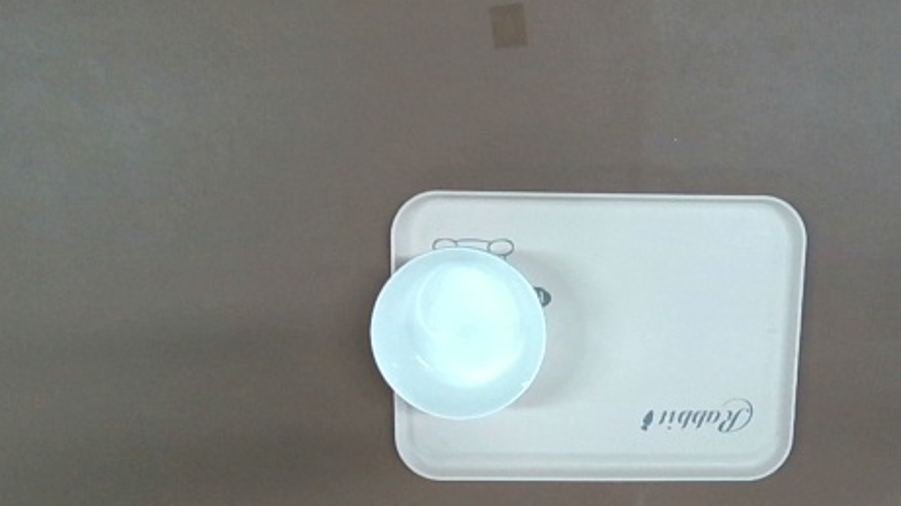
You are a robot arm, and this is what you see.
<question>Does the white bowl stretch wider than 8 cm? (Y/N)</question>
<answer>Y</answer>
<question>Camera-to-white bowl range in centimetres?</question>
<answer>roughly 55.2 cm</answer>
